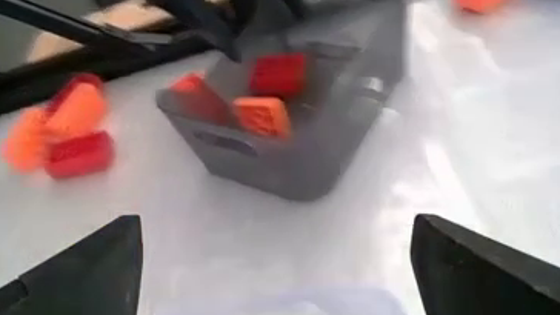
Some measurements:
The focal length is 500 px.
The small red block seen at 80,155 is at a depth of 47 centimeters.
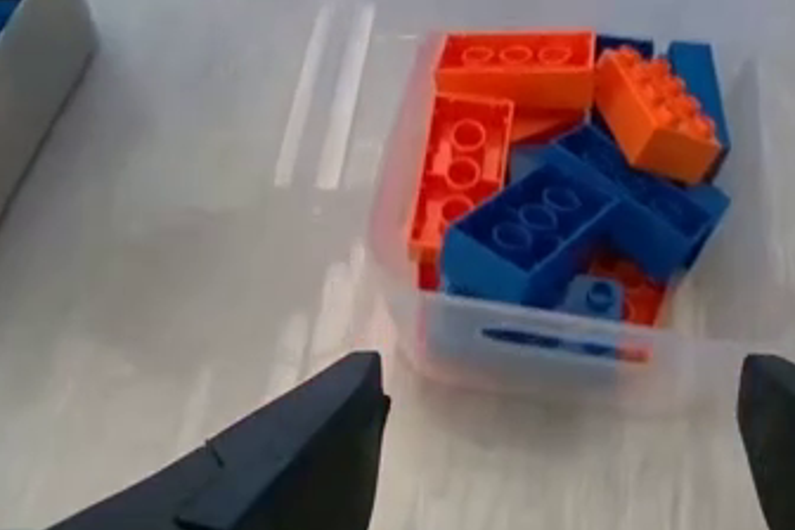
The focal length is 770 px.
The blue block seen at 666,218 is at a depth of 28 centimeters.
